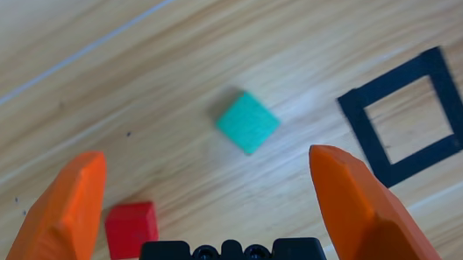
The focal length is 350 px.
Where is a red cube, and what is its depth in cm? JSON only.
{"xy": [131, 229], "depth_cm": 31.0}
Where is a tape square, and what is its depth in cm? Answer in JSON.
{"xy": [387, 79], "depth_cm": 31.8}
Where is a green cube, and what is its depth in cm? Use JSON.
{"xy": [246, 121], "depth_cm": 28.9}
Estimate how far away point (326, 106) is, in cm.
32.4
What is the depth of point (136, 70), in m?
0.33
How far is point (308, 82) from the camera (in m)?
0.32
